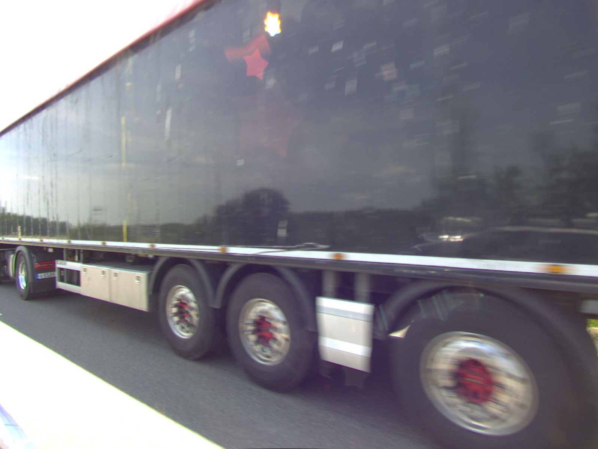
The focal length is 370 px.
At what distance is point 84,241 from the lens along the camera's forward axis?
5.72 metres

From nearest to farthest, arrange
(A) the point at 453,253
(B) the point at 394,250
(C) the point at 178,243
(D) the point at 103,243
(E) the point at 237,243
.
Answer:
(A) the point at 453,253
(B) the point at 394,250
(E) the point at 237,243
(C) the point at 178,243
(D) the point at 103,243

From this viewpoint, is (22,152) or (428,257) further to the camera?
(22,152)

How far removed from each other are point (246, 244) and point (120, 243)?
8.19 feet

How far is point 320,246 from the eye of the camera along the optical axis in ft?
9.39

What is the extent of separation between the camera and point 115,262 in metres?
5.79

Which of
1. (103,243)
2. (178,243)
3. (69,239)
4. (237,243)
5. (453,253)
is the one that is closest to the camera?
(453,253)

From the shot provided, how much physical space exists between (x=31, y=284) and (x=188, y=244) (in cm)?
743

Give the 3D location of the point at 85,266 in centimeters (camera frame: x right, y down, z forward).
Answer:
(-378, 72, 649)

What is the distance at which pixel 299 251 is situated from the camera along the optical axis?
298 centimetres

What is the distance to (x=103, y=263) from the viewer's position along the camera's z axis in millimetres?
6602

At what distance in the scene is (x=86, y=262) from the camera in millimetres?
6427

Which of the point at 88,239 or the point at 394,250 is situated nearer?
the point at 394,250

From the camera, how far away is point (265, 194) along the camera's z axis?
10.6ft

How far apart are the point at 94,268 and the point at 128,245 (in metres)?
2.05

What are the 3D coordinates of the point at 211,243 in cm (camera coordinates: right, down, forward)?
(-86, 18, 365)

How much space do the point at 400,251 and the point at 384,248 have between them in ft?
0.38

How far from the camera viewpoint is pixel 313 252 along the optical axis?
9.49ft

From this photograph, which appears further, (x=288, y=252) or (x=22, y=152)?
(x=22, y=152)

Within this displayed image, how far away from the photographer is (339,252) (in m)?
2.77

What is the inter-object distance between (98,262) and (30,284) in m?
2.28

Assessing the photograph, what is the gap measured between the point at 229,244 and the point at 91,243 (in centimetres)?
306

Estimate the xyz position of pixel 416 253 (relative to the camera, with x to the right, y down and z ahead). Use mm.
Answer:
(746, 180, 2389)
